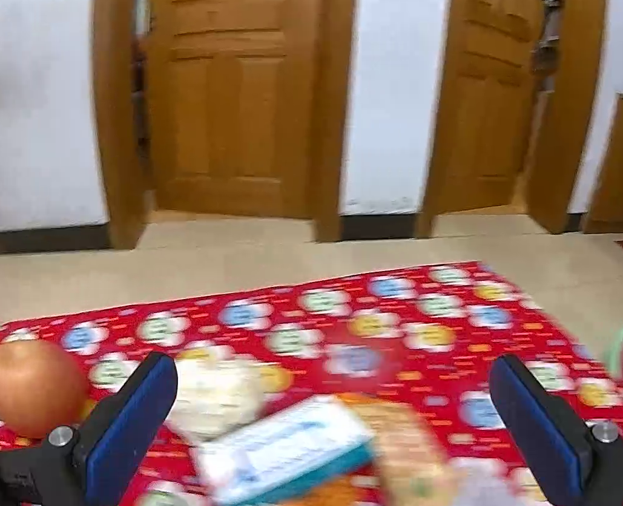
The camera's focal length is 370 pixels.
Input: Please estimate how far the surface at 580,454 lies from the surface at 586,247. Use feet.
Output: 7.2 feet
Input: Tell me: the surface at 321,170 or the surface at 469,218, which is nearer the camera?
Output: the surface at 321,170
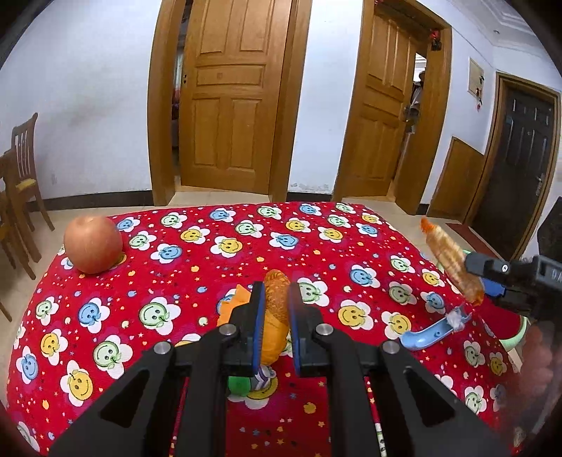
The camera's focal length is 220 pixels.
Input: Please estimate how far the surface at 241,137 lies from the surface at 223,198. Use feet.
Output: 1.6 feet
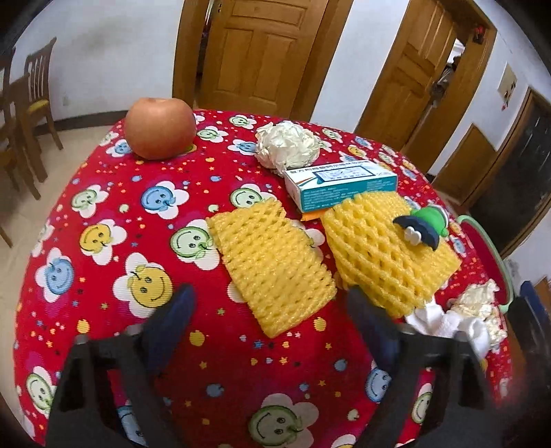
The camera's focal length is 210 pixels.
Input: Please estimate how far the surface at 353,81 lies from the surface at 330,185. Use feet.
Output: 4.7 feet
